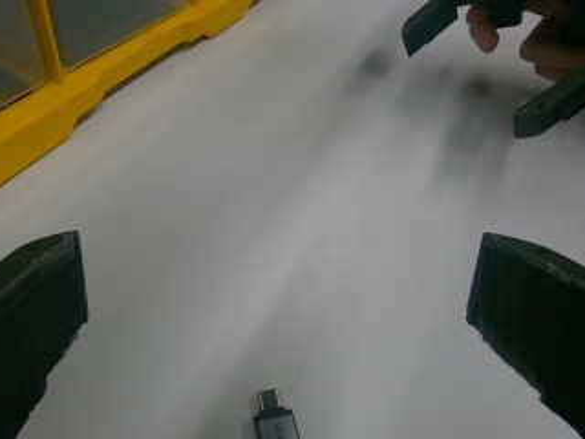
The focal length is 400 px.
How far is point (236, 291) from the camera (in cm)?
18.0
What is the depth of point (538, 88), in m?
0.325
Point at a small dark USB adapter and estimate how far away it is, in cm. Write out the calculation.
Position in the image: (275, 423)
Opposite edges: (256, 413), (293, 413)
Apparent span = 293 - 256 = 37 px
True span ≈ 1.3 cm
Distance from the camera = focal length × true span / apparent span = 400 × 1.3 / 37 = 14.1 cm
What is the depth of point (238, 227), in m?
0.202
